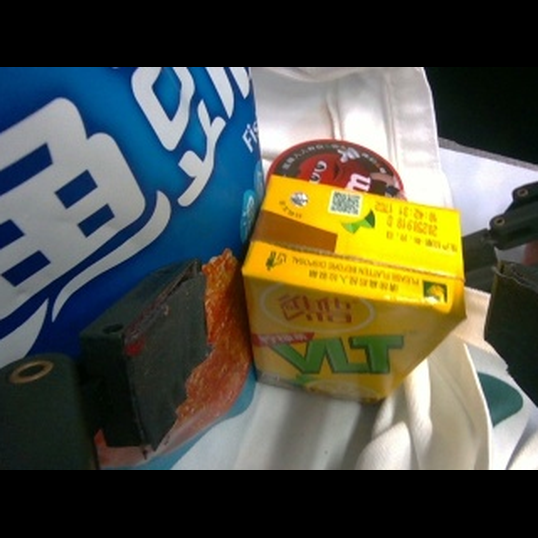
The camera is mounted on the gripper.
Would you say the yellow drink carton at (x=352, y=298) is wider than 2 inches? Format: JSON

{"result": true}

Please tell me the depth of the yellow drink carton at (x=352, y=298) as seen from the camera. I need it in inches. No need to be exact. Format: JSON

{"result_in": 4}

